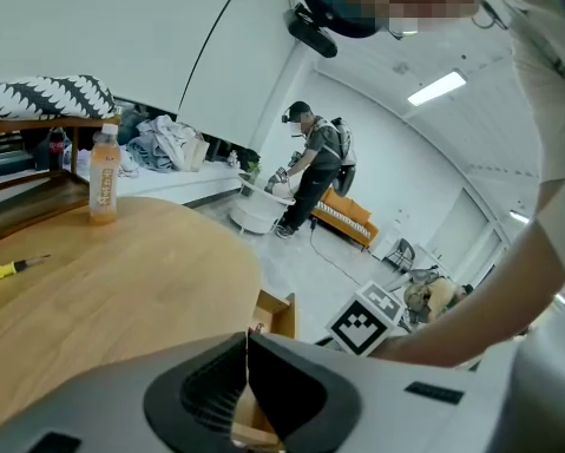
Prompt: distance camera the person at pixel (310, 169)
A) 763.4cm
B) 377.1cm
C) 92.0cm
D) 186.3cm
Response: D

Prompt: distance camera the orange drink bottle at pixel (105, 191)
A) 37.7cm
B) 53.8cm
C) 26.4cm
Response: C

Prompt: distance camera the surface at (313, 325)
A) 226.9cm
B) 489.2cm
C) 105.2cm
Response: C

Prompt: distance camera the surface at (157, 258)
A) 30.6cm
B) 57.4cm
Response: A

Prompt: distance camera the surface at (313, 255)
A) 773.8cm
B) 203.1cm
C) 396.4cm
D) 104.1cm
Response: B

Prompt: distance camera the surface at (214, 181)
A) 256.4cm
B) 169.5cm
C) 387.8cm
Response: B

